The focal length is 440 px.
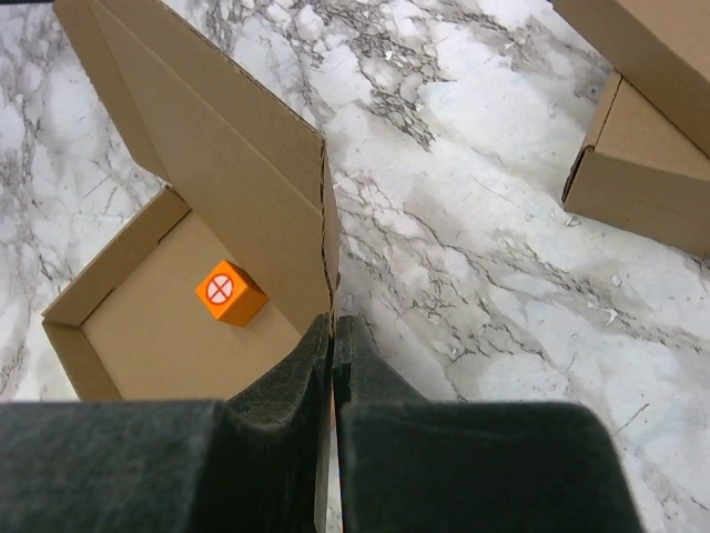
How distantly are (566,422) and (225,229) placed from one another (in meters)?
0.259

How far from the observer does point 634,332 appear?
0.232 meters

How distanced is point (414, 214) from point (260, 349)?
0.132 metres

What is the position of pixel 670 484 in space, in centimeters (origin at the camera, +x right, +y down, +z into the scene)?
(15.2, 10.5, 20.9)

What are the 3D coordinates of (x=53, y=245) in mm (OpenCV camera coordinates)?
(-258, -19, 367)

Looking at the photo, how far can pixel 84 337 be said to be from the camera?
0.319m

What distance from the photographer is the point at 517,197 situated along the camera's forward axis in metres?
0.271

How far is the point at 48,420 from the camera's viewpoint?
3.3cm

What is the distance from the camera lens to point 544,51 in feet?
0.968

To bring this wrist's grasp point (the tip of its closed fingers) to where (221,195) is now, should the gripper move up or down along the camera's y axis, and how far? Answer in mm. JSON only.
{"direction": "up", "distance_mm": 57}

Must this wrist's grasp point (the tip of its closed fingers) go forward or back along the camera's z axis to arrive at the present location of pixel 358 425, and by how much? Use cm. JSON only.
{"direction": "back", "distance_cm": 11.6}

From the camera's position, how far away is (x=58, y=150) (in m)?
0.401

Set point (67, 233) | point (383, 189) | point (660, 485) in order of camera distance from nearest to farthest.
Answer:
point (660, 485) < point (383, 189) < point (67, 233)

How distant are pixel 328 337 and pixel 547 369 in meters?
0.167

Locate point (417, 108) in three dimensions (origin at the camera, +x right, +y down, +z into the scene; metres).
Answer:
(0.043, -0.113, 0.309)

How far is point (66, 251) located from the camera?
1.187 ft

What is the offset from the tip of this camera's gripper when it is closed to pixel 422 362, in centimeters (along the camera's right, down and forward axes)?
(4.5, 3.7, 10.8)

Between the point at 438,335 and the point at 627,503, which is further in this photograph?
the point at 438,335

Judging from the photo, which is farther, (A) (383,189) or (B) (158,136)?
(A) (383,189)

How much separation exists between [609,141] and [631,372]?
11.9cm

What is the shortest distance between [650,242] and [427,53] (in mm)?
199

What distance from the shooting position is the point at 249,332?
283 mm

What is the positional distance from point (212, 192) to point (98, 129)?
0.757 feet

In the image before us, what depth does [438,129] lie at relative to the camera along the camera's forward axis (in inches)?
11.79

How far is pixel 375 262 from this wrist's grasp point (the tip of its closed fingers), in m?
0.138

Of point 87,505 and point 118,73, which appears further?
point 118,73

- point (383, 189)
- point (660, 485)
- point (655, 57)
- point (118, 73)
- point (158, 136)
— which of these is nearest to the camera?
point (655, 57)
